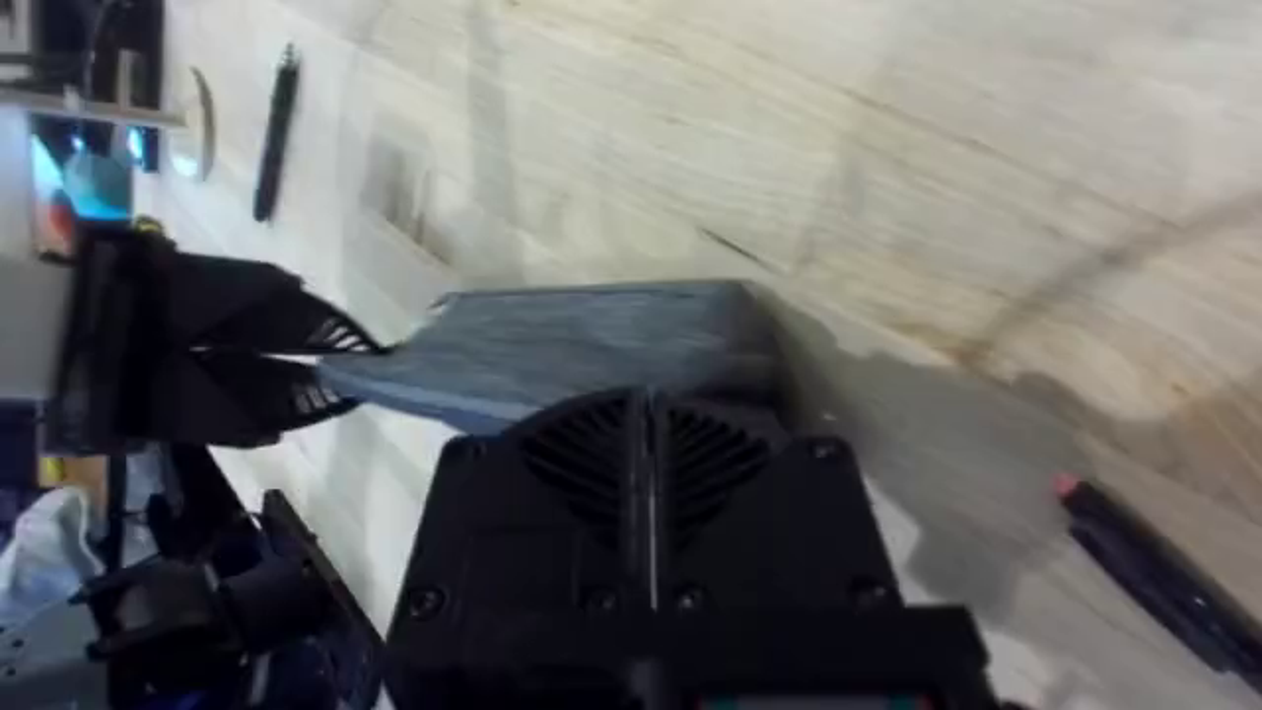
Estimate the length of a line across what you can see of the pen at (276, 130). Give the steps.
Real size ≈ 14.0 cm
Opposite edges: (261, 220), (292, 45)
Size in the image = sqrt((292 - 261)^2 + (220 - 45)^2) = 178 px
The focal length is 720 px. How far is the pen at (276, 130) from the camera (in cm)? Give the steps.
Distance = focal length * real size / size in the image = 720 * 14.0 / 178 = 56.6 cm
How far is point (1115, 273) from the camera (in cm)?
19.6
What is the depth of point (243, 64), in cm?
57.9
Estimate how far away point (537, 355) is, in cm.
24.3
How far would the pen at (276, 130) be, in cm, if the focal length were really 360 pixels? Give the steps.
Distance = focal length * real size / size in the image = 360 * 14.0 / 178 = 28.3 cm
